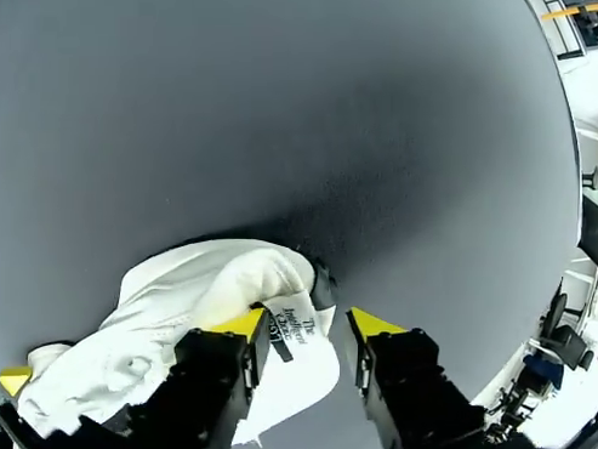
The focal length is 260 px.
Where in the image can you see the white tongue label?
(292, 324)

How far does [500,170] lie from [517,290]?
19.7 centimetres

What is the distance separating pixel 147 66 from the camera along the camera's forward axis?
111mm

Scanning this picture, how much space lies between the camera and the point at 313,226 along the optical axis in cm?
15.8

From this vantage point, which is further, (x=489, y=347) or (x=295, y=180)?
(x=489, y=347)

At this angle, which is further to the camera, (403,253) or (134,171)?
(403,253)

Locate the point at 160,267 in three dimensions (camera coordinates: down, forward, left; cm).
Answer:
(2.5, 13.1, 8.0)

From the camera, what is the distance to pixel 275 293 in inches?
4.80

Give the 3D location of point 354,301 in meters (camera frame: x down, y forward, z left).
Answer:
(0.056, 0.177, -0.040)

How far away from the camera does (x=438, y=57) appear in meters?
0.160

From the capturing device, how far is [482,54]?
17.5 centimetres

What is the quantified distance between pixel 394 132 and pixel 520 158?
212 millimetres

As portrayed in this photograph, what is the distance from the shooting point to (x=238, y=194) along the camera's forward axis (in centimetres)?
14.2

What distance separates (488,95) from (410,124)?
12.9cm

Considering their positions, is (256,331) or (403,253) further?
(403,253)

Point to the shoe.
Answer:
(205, 293)

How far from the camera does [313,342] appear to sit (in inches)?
4.79

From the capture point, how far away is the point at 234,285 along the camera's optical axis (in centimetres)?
11.7

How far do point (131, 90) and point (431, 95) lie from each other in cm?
21.3
